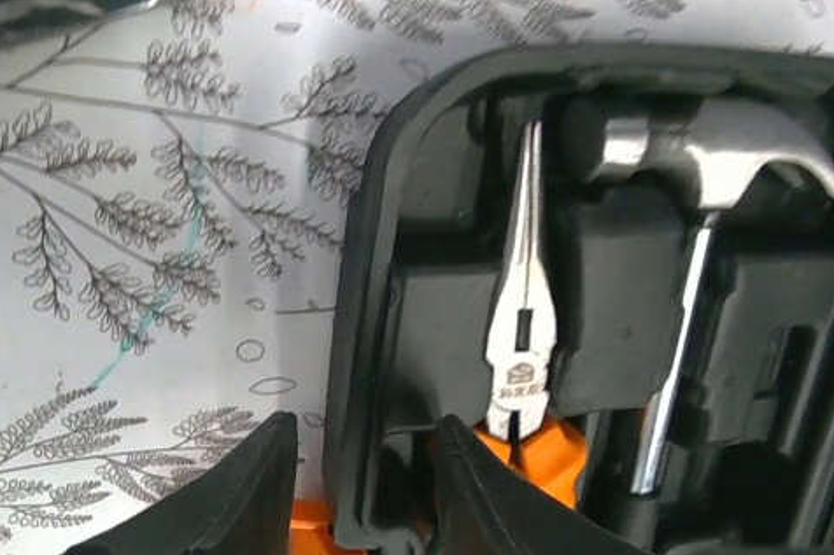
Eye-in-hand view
Q1. Would the hammer at pixel (712, 144) survive a crop that discards everything to the right of the gripper?
A1. no

Q2. Turning the image 90 degrees counterclockwise, in which half would the tool case at pixel (805, 401) land, bottom or top?
A2. top

